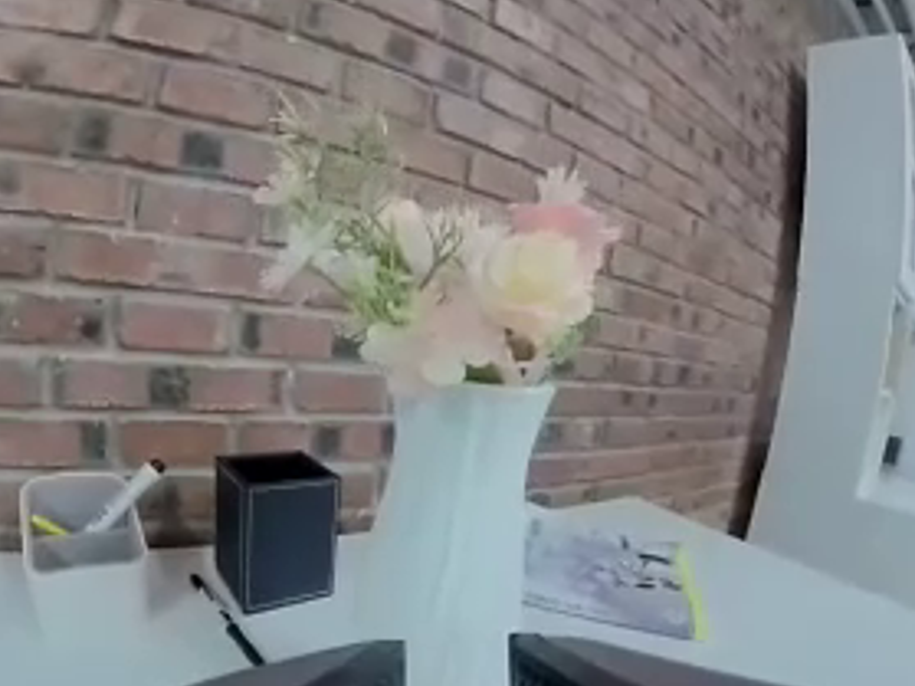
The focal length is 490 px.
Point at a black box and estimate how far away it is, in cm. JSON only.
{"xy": [277, 503], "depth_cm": 38.2}
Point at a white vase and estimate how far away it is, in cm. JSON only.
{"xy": [444, 579], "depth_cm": 21.0}
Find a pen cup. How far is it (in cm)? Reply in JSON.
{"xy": [70, 572], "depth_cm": 29.0}
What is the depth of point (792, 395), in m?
1.079
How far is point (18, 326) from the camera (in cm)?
36.5
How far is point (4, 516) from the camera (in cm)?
37.5
